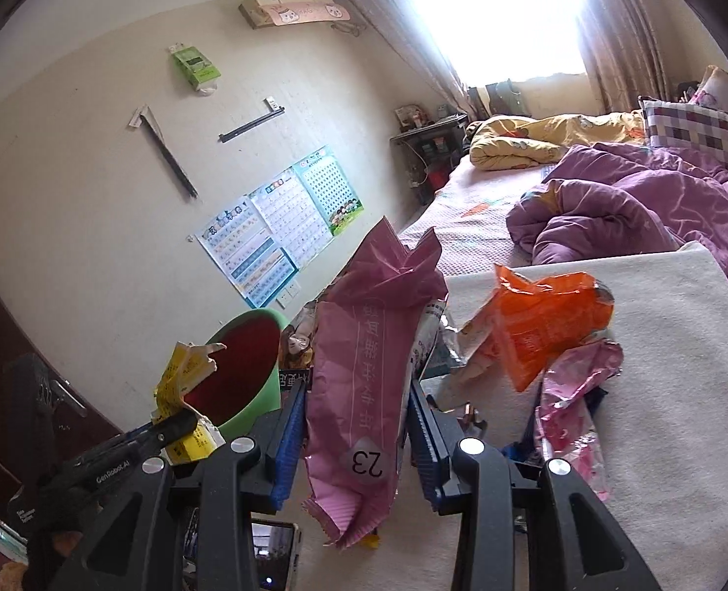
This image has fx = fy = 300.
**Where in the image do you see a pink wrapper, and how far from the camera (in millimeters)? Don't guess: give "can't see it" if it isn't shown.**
(369, 367), 116 millimeters

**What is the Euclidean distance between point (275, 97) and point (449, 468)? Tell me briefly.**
My estimate is 2182 millimeters.

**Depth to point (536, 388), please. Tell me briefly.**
Around 222 millimeters.

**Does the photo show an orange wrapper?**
yes

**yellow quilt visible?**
yes

